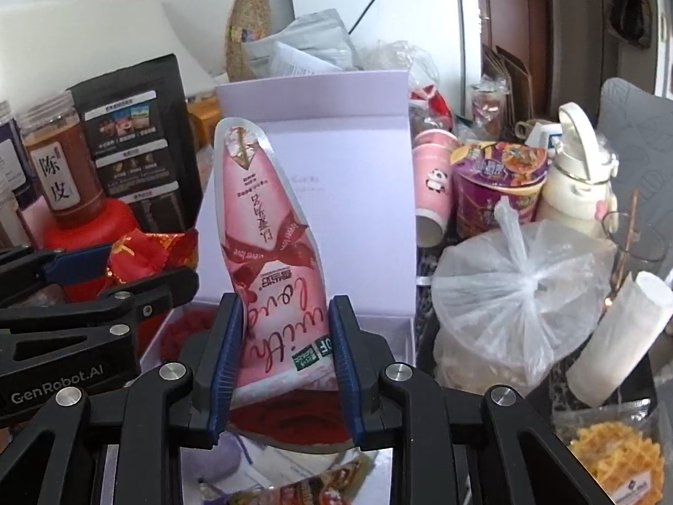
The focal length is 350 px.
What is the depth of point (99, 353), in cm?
9.2
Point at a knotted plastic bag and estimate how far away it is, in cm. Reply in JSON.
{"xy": [517, 294], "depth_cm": 21.1}
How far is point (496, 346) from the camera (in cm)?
19.4
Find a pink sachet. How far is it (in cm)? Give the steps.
Position in the image: (269, 247)
Edges: (225, 263), (318, 255)
Apparent span = √((318 − 225)² + (263 − 255)²) = 93 px
Actual span ≈ 3.4 cm
Depth = focal length × actual span / apparent span = 350 × 3.4 / 93 = 12.8 cm
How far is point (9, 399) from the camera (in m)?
0.066
